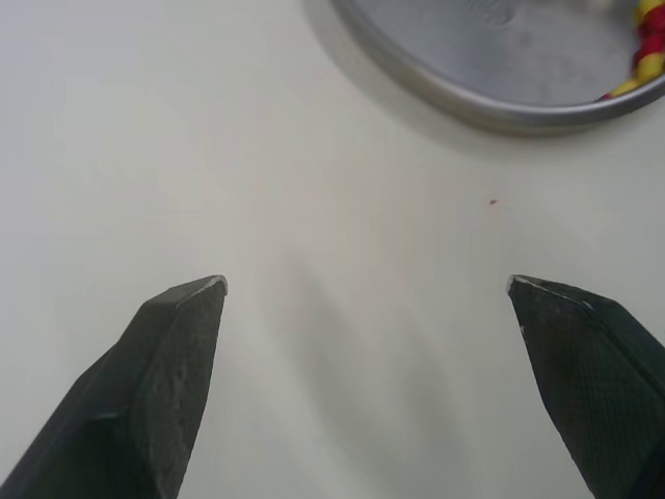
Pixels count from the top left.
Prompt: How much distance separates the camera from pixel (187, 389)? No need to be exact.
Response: It's 7 cm away.

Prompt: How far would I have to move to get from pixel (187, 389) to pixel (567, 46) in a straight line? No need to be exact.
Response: Best guess: 20 cm.

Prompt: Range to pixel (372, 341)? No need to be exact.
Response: I'd estimate 16 cm.

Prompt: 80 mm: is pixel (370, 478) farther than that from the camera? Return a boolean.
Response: True

